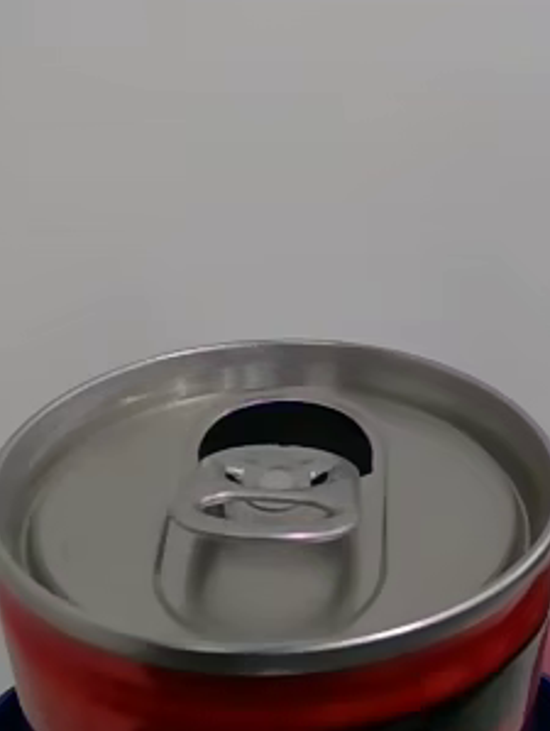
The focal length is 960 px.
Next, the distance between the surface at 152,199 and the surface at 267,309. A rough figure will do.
5 centimetres.
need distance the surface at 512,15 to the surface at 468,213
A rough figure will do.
6 centimetres.
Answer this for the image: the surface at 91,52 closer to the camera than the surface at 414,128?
Yep.
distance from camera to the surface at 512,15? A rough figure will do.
29 centimetres.
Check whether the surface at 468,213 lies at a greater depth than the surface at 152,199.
Yep.
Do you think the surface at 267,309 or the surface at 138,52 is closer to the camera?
The surface at 138,52.
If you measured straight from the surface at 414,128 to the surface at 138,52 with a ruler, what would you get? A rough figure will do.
9 centimetres.
